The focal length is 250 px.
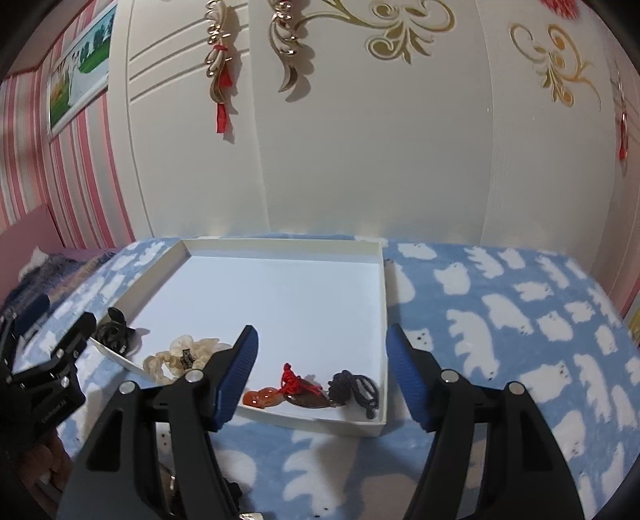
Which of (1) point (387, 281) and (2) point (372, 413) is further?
(1) point (387, 281)

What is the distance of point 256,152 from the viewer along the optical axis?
370 millimetres

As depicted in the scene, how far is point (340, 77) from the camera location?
0.289 metres

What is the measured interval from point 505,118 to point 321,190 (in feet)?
1.175

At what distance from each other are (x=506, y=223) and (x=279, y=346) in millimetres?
450

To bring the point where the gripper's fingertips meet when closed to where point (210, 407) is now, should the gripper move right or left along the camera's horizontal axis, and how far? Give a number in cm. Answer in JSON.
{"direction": "left", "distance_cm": 3.6}

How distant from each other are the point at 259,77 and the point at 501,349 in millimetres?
486

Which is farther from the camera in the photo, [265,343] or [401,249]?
[401,249]

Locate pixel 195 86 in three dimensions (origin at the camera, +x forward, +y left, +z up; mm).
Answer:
(310, 222, 312)

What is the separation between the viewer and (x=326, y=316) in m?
0.260

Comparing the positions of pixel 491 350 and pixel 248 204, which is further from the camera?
pixel 248 204

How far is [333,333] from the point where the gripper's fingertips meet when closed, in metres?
0.116

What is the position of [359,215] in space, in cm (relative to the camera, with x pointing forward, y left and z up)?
(40.2, -6.5, 8.0)

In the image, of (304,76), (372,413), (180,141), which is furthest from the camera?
(180,141)

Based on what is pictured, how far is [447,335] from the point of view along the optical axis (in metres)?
0.222

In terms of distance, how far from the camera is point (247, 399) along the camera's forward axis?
0.557ft

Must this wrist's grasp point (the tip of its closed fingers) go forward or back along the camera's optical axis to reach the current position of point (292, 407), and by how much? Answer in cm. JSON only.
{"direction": "forward", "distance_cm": 4.2}

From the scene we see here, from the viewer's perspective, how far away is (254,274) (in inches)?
13.02

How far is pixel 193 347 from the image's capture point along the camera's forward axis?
197mm

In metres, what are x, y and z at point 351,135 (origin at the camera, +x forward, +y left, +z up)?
(0.336, -0.046, 0.193)

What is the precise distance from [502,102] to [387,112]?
217 millimetres

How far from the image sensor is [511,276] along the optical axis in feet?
0.923

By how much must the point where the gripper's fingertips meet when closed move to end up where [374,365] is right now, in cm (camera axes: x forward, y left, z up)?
(7.4, -4.7, -5.6)

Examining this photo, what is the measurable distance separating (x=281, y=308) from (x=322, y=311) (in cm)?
4.7

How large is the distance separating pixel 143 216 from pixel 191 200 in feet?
0.537

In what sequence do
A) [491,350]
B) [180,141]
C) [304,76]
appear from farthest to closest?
[180,141]
[304,76]
[491,350]

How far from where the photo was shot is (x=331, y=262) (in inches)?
13.49
